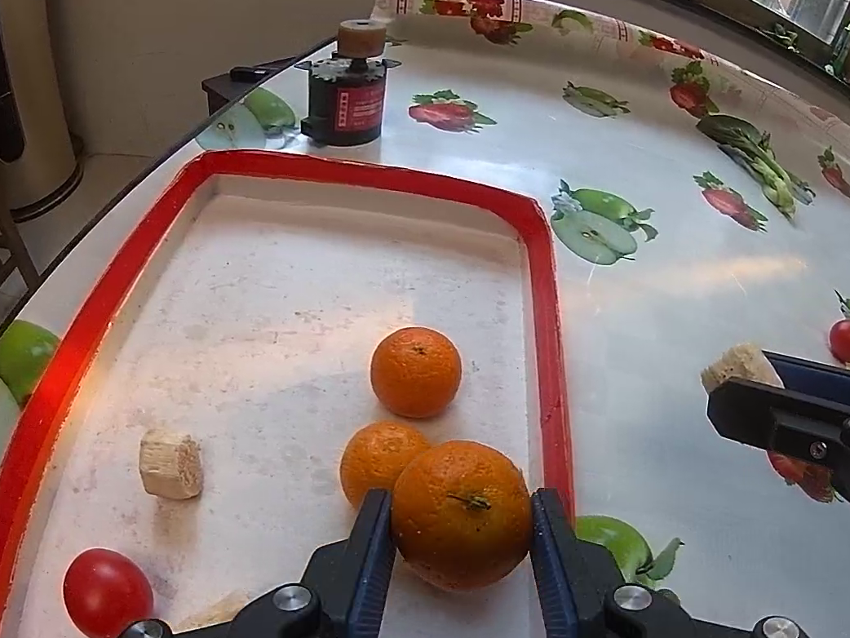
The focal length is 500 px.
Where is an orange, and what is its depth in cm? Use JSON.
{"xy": [460, 509], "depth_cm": 10.5}
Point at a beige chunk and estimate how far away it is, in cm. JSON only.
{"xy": [170, 458], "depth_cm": 15.1}
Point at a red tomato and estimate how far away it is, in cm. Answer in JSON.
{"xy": [107, 591], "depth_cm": 11.6}
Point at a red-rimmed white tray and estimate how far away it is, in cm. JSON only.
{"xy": [233, 321], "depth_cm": 21.7}
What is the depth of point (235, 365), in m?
0.203
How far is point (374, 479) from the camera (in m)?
0.160
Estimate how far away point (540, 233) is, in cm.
26.1
